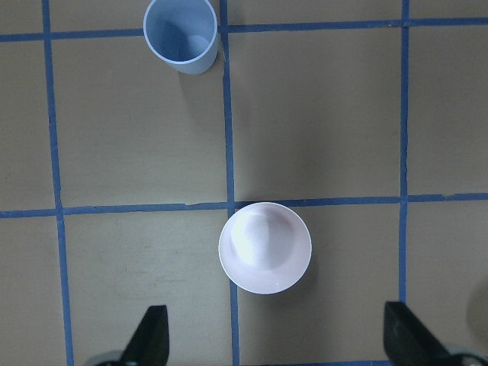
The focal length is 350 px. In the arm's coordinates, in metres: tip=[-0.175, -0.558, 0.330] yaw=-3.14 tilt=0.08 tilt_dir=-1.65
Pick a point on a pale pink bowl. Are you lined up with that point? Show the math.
Pale pink bowl: at (264, 247)
Where the gripper would land: (255, 219)
Error right in the image ≈ 0.011 m
Error up in the image ≈ -0.041 m
Image right, in the arm's axes = (cos(yaw), sin(yaw)) = (cos(-3.14), sin(-3.14)) = (-1.000, -0.002)
Image up, in the arm's axes = (-sin(yaw), cos(yaw)) = (0.002, -1.000)
Move = error right × image right + error up × image up = 0.011 × (-1.000, -0.002) + (-0.041) × (0.002, -1.000) = (-0.011, 0.041) m
New position = tip + move = (-0.175, -0.558) + (-0.011, 0.041) = (-0.186, -0.517) m
Distance to move = √((-0.011)² + 0.041²) = 0.042 m
Lined up (within 0.02 m)? 0.042 ≥ 0.02, so no
